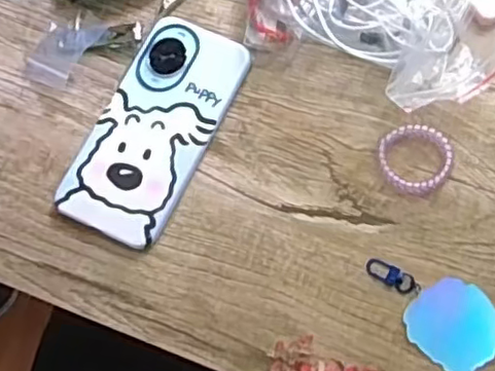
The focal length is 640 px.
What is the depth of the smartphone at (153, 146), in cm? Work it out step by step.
Edge pixels: (210, 30), (97, 231)
Actual size across the view ≈ 16.6 cm
Size in pixels = sqrt((210 - 97)^2 + (231 - 30)^2) = 231 px
Distance = focal length * actual size / size in pixels = 640 * 16.6 / 231 = 46.0 cm
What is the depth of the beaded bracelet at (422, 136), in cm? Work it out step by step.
Edge pixels: (376, 160), (454, 160)
Actual size across the view ≈ 5.4 cm
Size in pixels = 454 - 376 = 78 px
Distance = focal length * actual size / size in pixels = 640 * 5.4 / 78 = 44.3 cm
